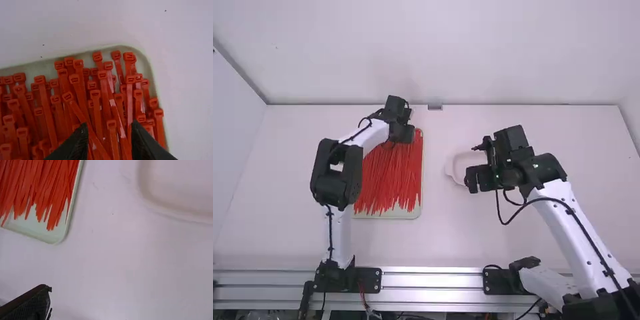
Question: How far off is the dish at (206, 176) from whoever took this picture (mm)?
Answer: 284 mm

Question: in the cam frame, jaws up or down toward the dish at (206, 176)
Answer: Up

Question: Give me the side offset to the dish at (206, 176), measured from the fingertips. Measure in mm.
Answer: Right: 114 mm

